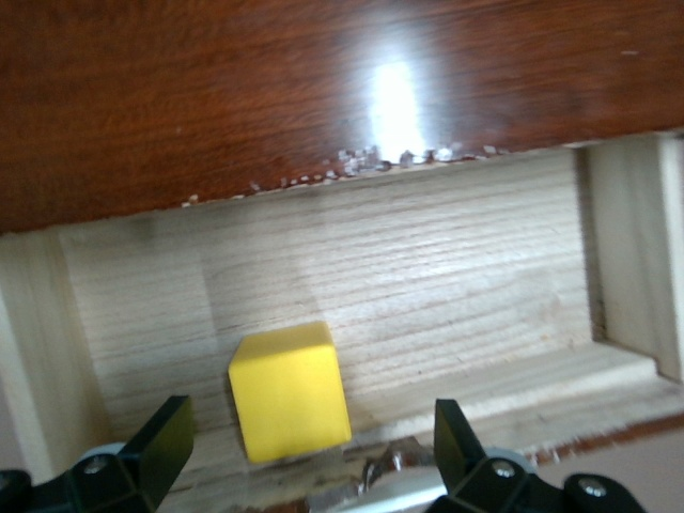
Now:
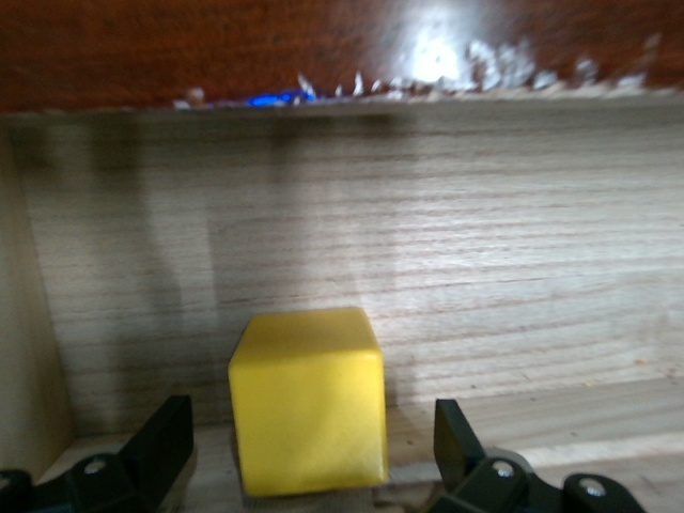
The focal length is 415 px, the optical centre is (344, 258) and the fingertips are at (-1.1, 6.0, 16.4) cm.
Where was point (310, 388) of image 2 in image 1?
[287, 375]
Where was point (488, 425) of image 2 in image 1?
[431, 398]
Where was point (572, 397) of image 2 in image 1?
[497, 370]
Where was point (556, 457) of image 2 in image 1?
[478, 412]
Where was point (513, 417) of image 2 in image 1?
[449, 390]
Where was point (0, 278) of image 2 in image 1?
[56, 329]
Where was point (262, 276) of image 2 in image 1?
[247, 306]
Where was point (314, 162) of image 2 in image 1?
[276, 219]
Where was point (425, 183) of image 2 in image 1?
[359, 223]
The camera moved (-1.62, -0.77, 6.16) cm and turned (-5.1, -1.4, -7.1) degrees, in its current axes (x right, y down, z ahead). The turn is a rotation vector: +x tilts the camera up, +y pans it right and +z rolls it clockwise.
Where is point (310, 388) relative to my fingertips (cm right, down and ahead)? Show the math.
Match in image 1: (287, 375)
Lens distortion: small
With the camera's turn undone = (287, 375) rotated by (5.1, 1.4, 7.1) degrees = (287, 329)
Parallax in y = 329 - 388 = -59 px
Pixels from centre = 329 - 258 = 71 px
Depth = (focal length * move down - pixels from centre * move ahead) / parallax = (415 * (-0.77) - 71 * 6.16) / (-59) = (-319.55 - 437.36) / (-59) = -756.91 / (-59) = 12.8 cm
Right of the camera = (x - centre x) * depth / focal length = (310 - 344) * 12.8 / 415 = -1.0 cm
Down from the camera = (y - centre y) * depth / focal length = (388 - 258) * 12.8 / 415 = 4.0 cm
From the fingertips = (right, down, depth) - fingertips = (-1.0, 4.0, 12.8) - (-1.1, 6.0, 16.4) = (0.1, -2.0, -3.6) cm
Would the fingertips close on that exact spot? no
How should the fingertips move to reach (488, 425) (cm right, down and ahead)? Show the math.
Match in image 1: (431, 398)
Lens distortion: small
With the camera's turn undone = (431, 398) rotated by (5.1, 1.4, 7.1) degrees = (424, 369)
Parallax in x = 424 - 488 = -64 px
Pixels from centre = 424 - 344 = 80 px
Depth = (focal length * move right - pixels from centre * move ahead) / parallax = (415 * (-1.62) - 80 * 6.16) / (-64) = (-672.3 - 492.8) / (-64) = -1165.1 / (-64) = 18.2 cm
Right of the camera = (x - centre x) * depth / focal length = (488 - 344) * 18.2 / 415 = 6.3 cm
Down from the camera = (y - centre y) * depth / focal length = (425 - 258) * 18.2 / 415 = 7.3 cm
From the fingertips = (right, down, depth) - fingertips = (6.3, 7.3, 18.2) - (-1.1, 6.0, 16.4) = (7.4, 1.3, 1.8) cm
Would the fingertips close on that exact spot? no
